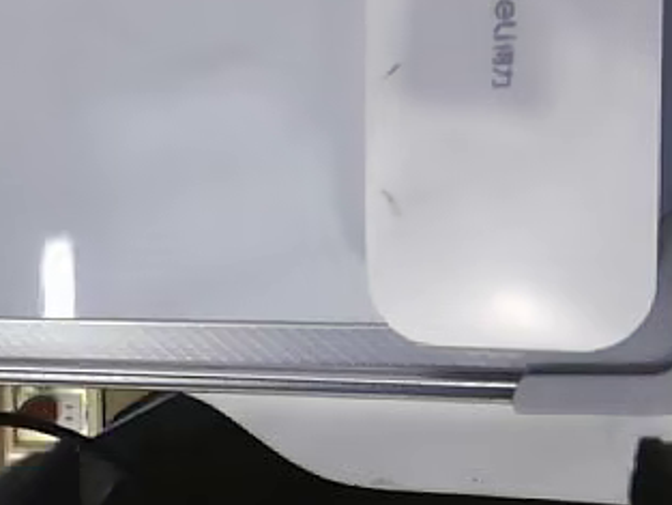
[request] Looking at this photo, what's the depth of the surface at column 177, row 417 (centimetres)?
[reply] about 27.9 cm
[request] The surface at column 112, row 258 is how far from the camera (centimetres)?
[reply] about 28.3 cm
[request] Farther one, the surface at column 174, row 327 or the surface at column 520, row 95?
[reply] the surface at column 174, row 327
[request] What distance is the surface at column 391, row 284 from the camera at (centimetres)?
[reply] about 22.3 cm
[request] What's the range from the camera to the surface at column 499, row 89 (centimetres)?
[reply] about 21.6 cm
